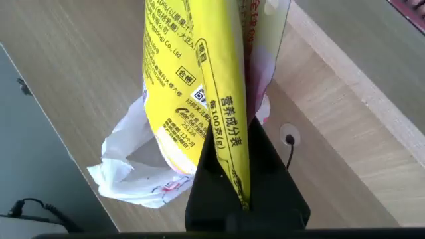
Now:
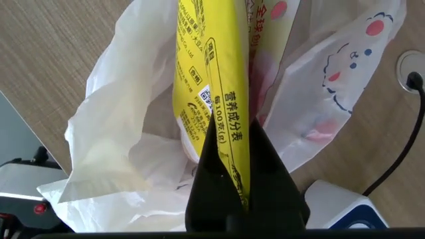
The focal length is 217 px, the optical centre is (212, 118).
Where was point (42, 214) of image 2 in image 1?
out of view
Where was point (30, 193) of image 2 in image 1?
out of view
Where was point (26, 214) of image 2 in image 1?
out of view
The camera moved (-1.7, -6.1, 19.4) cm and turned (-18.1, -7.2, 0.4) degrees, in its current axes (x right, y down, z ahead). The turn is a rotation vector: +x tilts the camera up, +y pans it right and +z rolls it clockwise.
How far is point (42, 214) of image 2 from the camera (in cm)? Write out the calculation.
In image 1: out of view, so can't triangulate
Depth by eye ~ 67.0 cm
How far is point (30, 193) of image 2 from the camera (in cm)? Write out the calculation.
In image 1: out of view, so can't triangulate
Depth by eye ~ 66.2 cm
